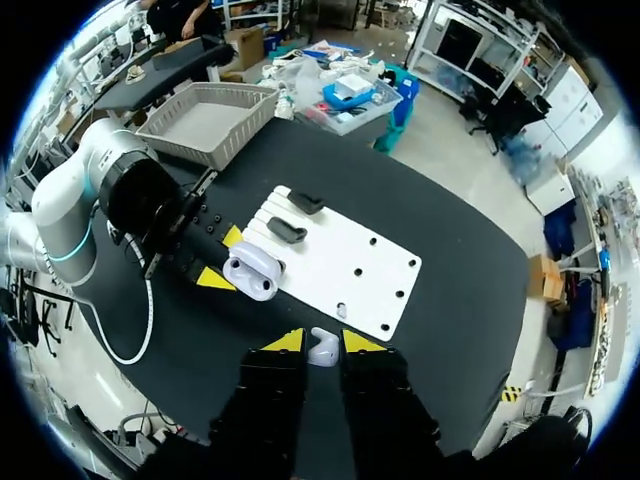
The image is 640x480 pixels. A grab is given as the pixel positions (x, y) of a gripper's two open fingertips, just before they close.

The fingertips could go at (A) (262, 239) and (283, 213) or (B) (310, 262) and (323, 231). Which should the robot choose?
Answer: A

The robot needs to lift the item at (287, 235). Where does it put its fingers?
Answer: [[278, 247], [294, 222]]

